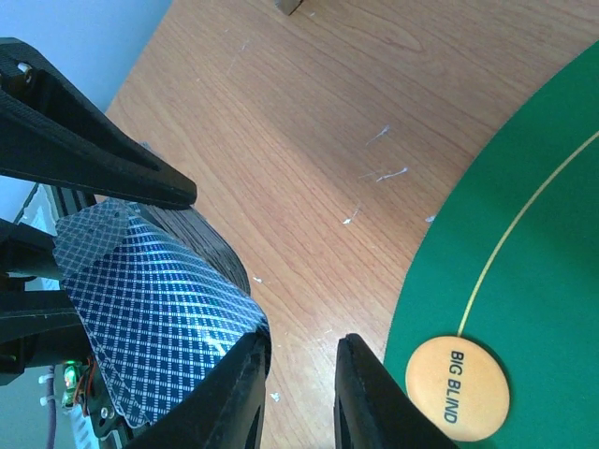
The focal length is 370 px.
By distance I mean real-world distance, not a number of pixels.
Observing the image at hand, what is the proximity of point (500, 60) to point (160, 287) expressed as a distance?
0.211 meters

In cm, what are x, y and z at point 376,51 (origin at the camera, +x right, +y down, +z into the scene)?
(5.4, -11.8, 25.1)

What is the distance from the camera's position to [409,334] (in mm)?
202

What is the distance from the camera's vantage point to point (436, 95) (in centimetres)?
22.1

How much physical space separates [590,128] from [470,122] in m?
0.055

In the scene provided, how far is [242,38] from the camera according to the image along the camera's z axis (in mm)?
339

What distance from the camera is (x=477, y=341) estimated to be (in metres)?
0.182

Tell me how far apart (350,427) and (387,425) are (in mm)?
25

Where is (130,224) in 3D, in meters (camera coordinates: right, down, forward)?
(-0.064, 0.000, 0.139)

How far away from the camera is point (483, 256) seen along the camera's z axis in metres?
0.188

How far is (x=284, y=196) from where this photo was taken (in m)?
0.275

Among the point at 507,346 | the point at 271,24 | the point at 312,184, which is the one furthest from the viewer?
the point at 271,24

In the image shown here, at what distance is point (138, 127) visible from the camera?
1.371ft

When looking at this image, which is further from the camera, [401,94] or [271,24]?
[271,24]

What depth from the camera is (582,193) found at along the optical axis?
16.9 centimetres

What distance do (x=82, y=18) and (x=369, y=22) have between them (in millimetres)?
384

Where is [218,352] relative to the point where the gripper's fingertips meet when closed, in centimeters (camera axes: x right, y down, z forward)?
(-2.5, 0.4, 0.9)

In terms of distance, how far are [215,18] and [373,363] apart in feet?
1.284

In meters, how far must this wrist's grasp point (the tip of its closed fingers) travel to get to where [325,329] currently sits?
0.145

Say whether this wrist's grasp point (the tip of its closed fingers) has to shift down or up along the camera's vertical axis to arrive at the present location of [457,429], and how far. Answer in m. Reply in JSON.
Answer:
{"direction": "down", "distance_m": 0.069}

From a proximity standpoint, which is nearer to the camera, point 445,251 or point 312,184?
point 445,251

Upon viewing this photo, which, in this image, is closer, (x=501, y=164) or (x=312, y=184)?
(x=501, y=164)

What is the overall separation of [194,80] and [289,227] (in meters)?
0.207

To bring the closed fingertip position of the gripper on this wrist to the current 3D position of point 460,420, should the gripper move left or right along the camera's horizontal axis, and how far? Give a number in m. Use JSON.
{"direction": "right", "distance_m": 0.077}

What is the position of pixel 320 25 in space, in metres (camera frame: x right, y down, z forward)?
(0.017, -0.155, 0.285)

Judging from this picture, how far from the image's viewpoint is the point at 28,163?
0.096 meters

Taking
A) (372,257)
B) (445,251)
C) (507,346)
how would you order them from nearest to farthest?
(507,346) < (445,251) < (372,257)
